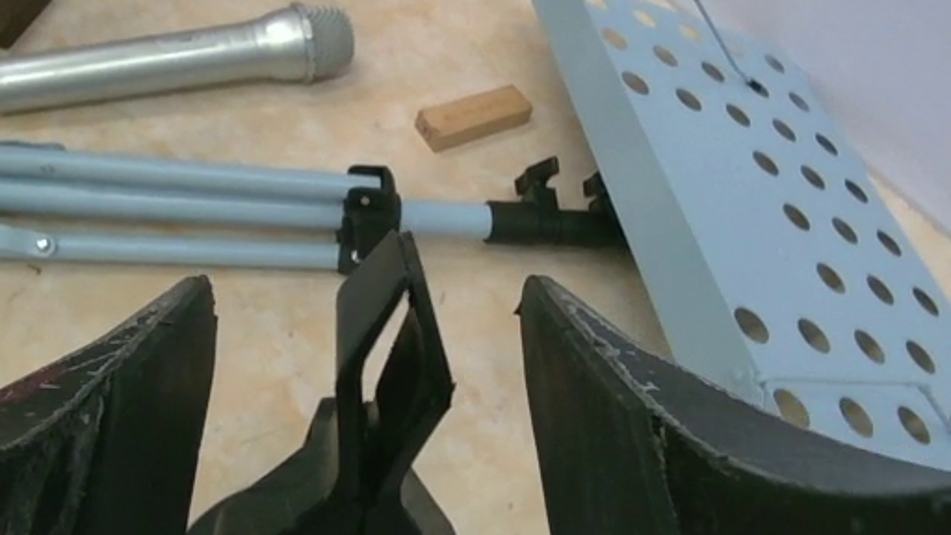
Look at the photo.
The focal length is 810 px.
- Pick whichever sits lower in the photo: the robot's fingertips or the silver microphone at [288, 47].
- In the photo, the robot's fingertips appear lower than the silver microphone at [288, 47].
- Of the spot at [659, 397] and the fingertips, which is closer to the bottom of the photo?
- The spot at [659, 397] is closer to the bottom edge than the fingertips.
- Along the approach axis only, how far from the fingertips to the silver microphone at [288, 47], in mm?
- 298 millimetres in the pointing direction.
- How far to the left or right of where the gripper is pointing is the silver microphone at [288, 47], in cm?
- About 5.7 centimetres to the left, I think.
